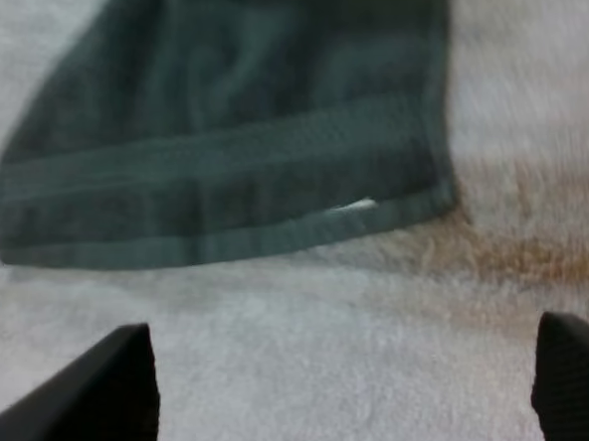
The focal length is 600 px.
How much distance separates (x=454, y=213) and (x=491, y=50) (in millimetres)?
78

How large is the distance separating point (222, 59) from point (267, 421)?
19.6cm

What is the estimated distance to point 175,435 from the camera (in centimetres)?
33.9

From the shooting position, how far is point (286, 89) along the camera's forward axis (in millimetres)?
318

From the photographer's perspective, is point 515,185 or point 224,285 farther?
point 224,285

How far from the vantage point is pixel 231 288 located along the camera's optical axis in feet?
1.074

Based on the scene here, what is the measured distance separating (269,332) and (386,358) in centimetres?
6.3

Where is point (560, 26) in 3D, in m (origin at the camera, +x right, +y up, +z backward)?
(0.119, 0.087, -0.272)

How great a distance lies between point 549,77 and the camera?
273 millimetres

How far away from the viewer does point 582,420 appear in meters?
0.089

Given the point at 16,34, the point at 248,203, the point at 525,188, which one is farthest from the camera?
the point at 16,34

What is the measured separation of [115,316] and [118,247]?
0.040 metres

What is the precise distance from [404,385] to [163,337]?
0.137m

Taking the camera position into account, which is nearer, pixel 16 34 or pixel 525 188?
pixel 525 188

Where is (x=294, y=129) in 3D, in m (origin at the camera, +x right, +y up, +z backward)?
(0.000, 0.047, -0.315)

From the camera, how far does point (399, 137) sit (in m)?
0.296

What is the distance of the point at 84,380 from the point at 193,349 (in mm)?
258

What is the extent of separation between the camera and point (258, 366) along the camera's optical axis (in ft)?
1.053

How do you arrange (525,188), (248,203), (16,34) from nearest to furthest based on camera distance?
(525,188) → (248,203) → (16,34)

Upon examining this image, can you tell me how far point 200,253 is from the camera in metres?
0.334

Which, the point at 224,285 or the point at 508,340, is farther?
the point at 224,285

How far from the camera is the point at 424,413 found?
0.947 ft

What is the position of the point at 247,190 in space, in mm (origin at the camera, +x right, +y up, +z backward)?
(-25, 16, -324)
